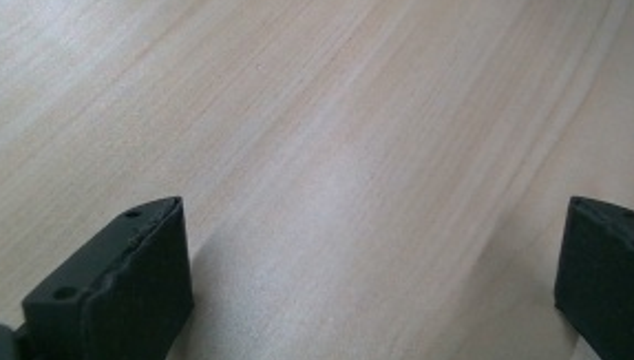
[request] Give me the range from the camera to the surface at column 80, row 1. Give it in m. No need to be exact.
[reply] about 0.16 meters
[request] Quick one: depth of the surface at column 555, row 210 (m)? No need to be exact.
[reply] about 0.11 meters
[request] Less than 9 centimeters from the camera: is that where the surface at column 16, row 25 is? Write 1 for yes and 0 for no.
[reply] 0
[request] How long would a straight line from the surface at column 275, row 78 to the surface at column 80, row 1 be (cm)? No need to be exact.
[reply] about 7 centimeters
